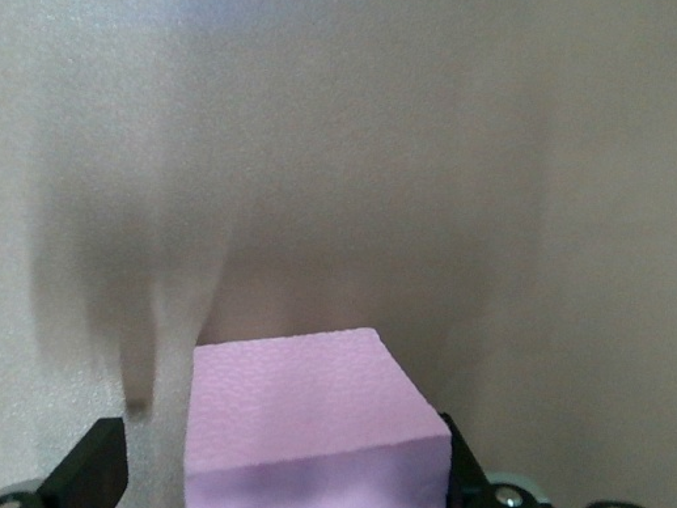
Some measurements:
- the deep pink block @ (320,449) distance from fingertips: 6.1 centimeters
